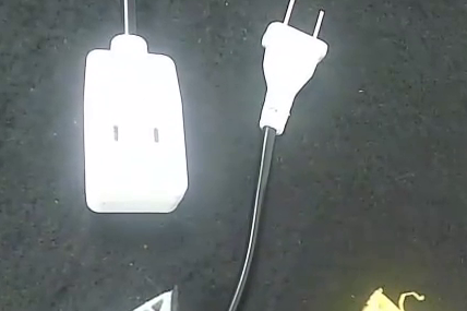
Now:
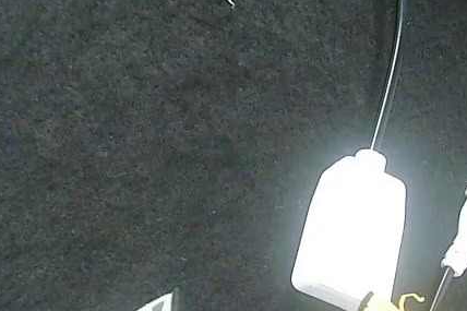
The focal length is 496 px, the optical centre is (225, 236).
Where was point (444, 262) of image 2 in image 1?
[262, 123]
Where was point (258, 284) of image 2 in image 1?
[55, 223]
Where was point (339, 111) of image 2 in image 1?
[92, 9]
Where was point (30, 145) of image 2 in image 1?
out of view
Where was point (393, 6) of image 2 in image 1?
out of view
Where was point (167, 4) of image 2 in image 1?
out of view
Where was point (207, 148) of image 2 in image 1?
out of view
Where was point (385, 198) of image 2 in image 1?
[148, 79]
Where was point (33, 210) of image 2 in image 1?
out of view
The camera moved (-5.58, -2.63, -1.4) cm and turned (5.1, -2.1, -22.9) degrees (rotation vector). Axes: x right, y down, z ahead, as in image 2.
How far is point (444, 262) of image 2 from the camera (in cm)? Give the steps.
Match in image 1: (262, 123)
Lens distortion: small
Corrected for the turn = (262, 123) rotated by (-5.1, 2.1, 22.9) degrees = (311, 194)
Parallax in x = 311 − 444 = -133 px
Pixels from centre = 311 − 225 = 86 px
Depth = (focal length × move right − pixels from centre × move ahead) ÷ parallax = (496 × (-5.58) − 86 × (-1.4)) ÷ (-133) = (-2767.68 − (-120.4)) ÷ (-133) = -2647.28 ÷ (-133) = 19.9 cm
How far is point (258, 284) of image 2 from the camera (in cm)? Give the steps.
Match in image 1: (55, 223)
Lens distortion: small
Corrected for the turn = (55, 223) rotated by (-5.1, 2.1, 22.9) degrees = (85, 205)
Parallax in x = 85 − 258 = -173 px
Pixels from centre = 85 − 225 = -140 px
Depth = (focal length × move right − pixels from centre × move ahead) ÷ parallax = (496 × (-5.58) − (-140) × (-1.4)) ÷ (-173) = (-2767.68 − 196) ÷ (-173) = -2963.68 ÷ (-173) = 17.1 cm
